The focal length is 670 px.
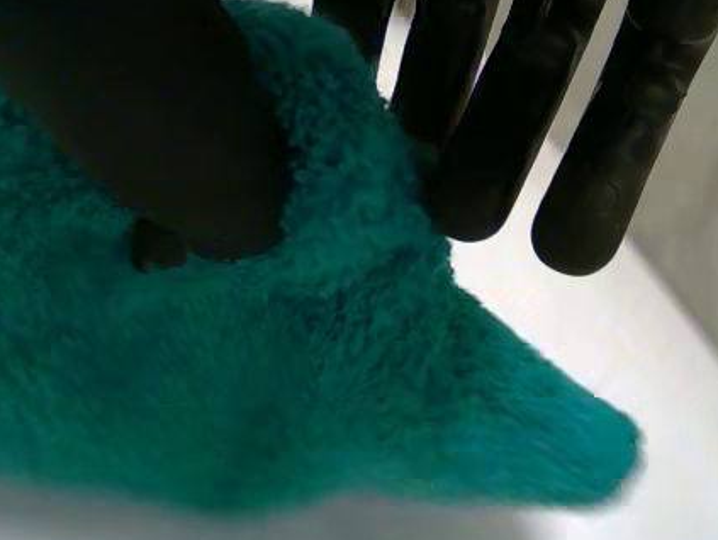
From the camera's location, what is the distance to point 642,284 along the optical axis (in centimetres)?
59.1

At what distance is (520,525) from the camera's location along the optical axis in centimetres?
25.1

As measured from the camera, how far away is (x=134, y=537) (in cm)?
15.9

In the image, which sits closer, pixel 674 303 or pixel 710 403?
pixel 710 403

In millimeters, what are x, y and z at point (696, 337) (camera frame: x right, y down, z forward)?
(305, 60, 597)

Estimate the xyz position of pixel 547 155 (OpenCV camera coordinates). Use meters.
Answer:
(0.194, -0.118, 0.683)

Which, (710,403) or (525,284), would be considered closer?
(525,284)

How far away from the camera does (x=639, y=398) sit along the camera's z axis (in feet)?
1.323

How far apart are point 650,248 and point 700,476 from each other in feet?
1.037

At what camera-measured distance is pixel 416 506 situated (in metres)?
0.223

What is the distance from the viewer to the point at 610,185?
0.388ft

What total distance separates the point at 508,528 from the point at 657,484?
0.141m

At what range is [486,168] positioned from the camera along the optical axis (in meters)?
0.127

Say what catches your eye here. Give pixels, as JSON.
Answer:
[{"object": "fluffy green towel", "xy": [258, 365]}]

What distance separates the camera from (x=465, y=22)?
138 mm

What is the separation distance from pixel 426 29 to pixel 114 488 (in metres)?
0.127

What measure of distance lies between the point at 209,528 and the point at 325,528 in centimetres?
3.7

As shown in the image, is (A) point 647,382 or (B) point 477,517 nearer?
(B) point 477,517
